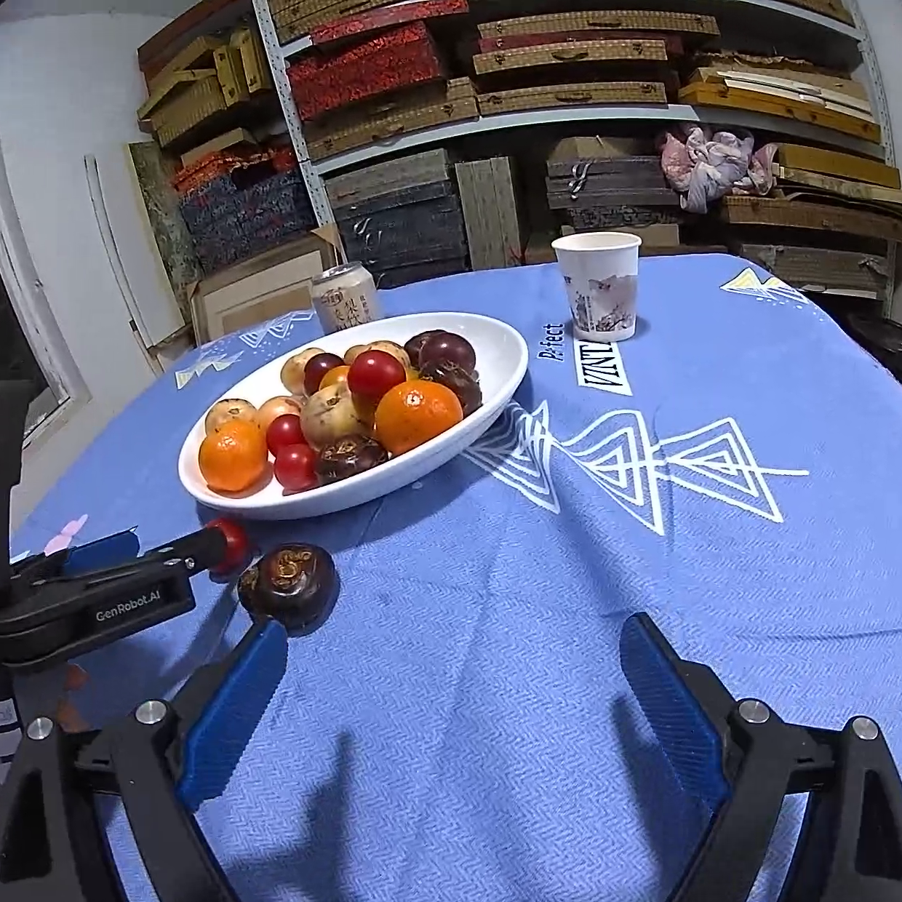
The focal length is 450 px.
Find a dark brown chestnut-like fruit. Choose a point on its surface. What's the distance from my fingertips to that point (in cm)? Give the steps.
Where the fingertips would meet: pixel (458, 620), depth: about 12.9 cm
Dark brown chestnut-like fruit: pixel (353, 455), depth: about 23.1 cm
Forward = object depth - fingertip depth = 23.1 - 12.9 = 10.2 cm
Right of the fingertips: about -5.5 cm
Down from the fingertips: about -5.8 cm
Straight-line distance = sqrt(forward^2 + right^2 + down^2) = sqrt(10.2^2 + (-5.5)^2 + (-5.8)^2) = 13.0 cm
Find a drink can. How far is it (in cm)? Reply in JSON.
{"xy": [345, 297], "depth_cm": 39.0}
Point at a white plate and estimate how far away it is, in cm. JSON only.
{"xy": [503, 356], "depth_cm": 30.3}
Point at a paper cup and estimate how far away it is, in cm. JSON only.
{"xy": [599, 264], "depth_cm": 29.5}
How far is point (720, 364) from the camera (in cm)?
28.1
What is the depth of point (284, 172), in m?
1.137
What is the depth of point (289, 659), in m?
0.180
